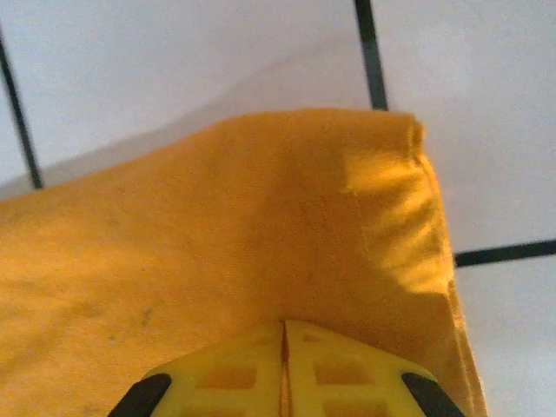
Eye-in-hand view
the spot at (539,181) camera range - 79mm
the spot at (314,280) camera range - 87mm
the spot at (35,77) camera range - 95mm
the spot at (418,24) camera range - 78mm
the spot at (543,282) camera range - 82mm
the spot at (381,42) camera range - 80mm
